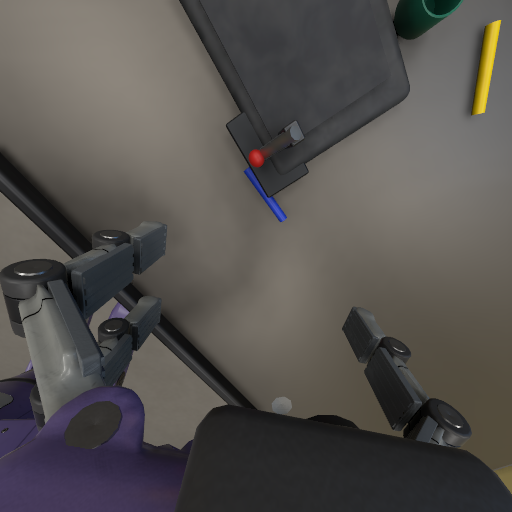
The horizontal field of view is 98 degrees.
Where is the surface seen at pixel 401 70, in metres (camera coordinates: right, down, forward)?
(0.204, -0.260, 0.310)

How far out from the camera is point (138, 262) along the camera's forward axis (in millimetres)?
111

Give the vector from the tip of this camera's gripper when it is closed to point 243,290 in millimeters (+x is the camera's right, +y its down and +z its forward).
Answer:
(-28, 46, 326)

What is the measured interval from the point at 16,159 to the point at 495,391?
4.116 ft

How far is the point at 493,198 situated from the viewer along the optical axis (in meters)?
0.42

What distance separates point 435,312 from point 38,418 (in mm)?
671

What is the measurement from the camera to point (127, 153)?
0.36m

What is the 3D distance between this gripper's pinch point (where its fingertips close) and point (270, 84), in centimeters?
30.7

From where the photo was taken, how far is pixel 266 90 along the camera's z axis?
0.31 metres

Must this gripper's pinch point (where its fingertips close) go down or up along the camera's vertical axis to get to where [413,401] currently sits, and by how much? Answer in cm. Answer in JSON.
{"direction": "down", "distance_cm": 3.2}

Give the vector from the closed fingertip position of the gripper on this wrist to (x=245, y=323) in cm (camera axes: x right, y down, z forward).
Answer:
(-2.5, 12.8, 36.2)

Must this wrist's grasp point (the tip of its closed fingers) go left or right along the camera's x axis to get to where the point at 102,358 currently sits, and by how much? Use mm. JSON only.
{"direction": "left", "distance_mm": 36}

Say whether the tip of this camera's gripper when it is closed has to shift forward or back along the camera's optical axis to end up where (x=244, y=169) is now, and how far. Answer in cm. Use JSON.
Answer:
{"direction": "forward", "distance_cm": 22.9}

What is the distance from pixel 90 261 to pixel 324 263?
42.9 cm

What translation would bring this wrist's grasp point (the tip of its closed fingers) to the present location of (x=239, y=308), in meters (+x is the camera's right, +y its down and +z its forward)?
(-0.038, 0.090, 0.345)

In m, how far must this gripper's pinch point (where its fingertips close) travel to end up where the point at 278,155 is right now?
0.27

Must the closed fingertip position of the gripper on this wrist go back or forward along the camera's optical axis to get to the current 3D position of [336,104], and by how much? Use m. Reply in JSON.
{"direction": "forward", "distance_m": 0.166}

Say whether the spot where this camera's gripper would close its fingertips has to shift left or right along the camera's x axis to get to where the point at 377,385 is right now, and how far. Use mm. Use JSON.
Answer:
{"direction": "right", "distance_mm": 61}

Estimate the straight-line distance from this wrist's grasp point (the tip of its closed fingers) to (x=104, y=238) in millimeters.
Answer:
94

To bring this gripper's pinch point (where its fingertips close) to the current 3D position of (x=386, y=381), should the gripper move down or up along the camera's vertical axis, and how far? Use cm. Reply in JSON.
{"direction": "down", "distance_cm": 3.2}
